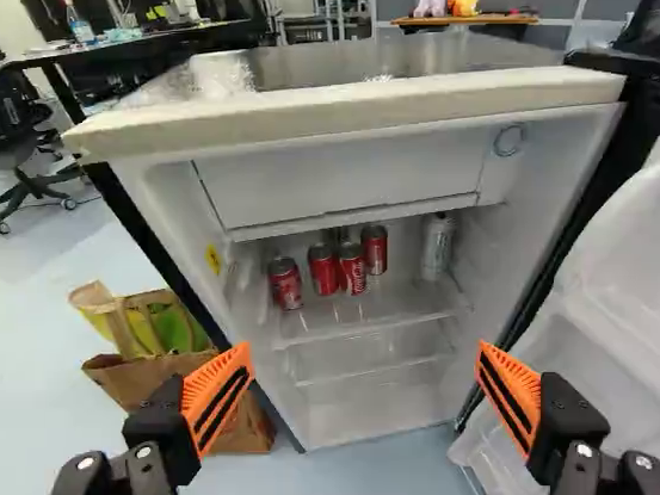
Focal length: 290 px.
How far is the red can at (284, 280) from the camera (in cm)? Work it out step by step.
True size ≈ 10.7 cm
Edge pixels: (279, 256), (291, 309)
Size in the image = √((291 - 279)² + (309 - 256)²) = 54 px
Depth = focal length × true size / size in the image = 290 × 10.7 / 54 = 57.5 cm
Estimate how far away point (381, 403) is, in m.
0.82
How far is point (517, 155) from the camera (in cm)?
35.4
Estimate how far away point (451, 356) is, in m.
0.70
